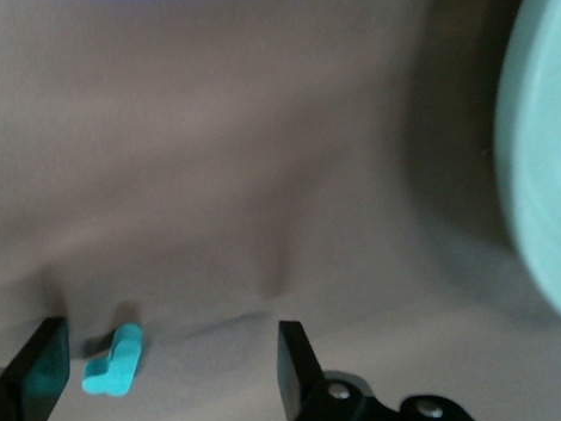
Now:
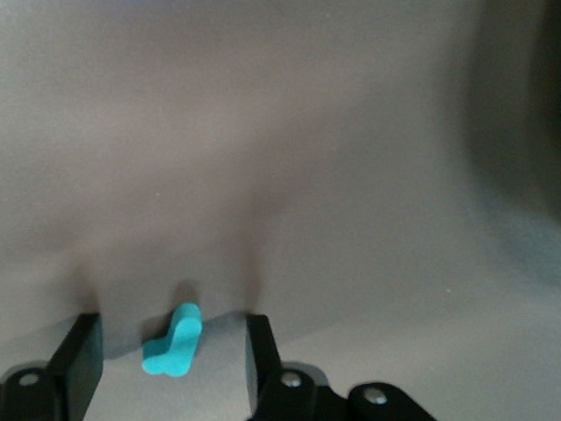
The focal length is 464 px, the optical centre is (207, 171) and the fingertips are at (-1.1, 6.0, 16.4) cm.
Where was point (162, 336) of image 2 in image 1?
[102, 356]
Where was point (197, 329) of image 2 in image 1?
[137, 350]
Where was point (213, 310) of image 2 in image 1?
[154, 331]
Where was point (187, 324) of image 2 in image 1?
[127, 345]
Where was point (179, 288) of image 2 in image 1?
[119, 309]
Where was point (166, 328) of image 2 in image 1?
[107, 348]
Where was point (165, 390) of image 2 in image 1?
[107, 408]
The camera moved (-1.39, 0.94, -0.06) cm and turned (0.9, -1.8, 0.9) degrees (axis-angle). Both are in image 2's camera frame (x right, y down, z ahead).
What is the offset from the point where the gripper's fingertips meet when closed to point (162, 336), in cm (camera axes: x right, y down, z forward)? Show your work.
In image 1: (102, 356)
Lens distortion: small
Corrected for the turn = (102, 356) rotated by (-0.9, 1.8, -0.9) degrees = (120, 365)
Shift in x = 120 - 162 = -42 px
Pixels from centre = 120 - 207 = -87 px
Depth = (focal length * move right - pixels from centre * move ahead) / shift = (464 * (-1.39) - (-87) * (-0.06)) / (-42) = (-644.96 - 5.22) / (-42) = -650.18 / (-42) = 15.5 cm
Right of the camera = (x - centre x) * depth / focal length = (162 - 207) * 15.5 / 464 = -1.5 cm
Down from the camera = (y - centre y) * depth / focal length = (336 - 171) * 15.5 / 464 = 5.5 cm
From the fingertips = (right, down, depth) - fingertips = (-1.5, 5.5, 15.5) - (-1.1, 6.0, 16.4) = (-0.4, -0.5, -0.9) cm
Between the fingers? yes
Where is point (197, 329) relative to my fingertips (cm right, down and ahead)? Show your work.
In image 1: (137, 350)
Lens distortion: small
Corrected for the turn = (137, 350) rotated by (-0.9, 1.8, -0.9) degrees = (154, 359)
Shift in x = 154 - 197 = -43 px
Pixels from centre = 154 - 207 = -53 px
Depth = (focal length * move right - pixels from centre * move ahead) / shift = (464 * (-1.39) - (-53) * (-0.06)) / (-43) = (-644.96 - 3.18) / (-43) = -648.14 / (-43) = 15.1 cm
Right of the camera = (x - centre x) * depth / focal length = (197 - 207) * 15.1 / 464 = -0.3 cm
Down from the camera = (y - centre y) * depth / focal length = (329 - 171) * 15.1 / 464 = 5.1 cm
From the fingertips = (right, down, depth) - fingertips = (-0.3, 5.1, 15.1) - (-1.1, 6.0, 16.4) = (0.8, -0.9, -1.3) cm
Between the fingers? yes
